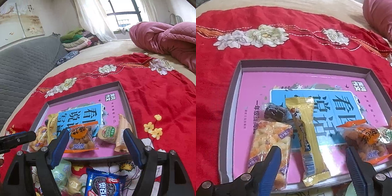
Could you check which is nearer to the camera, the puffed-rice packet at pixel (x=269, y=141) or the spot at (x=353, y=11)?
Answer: The puffed-rice packet at pixel (x=269, y=141) is nearer.
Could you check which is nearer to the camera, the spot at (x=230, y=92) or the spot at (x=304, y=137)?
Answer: The spot at (x=304, y=137) is nearer.
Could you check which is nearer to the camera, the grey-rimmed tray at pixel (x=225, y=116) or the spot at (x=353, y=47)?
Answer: The grey-rimmed tray at pixel (x=225, y=116) is nearer.
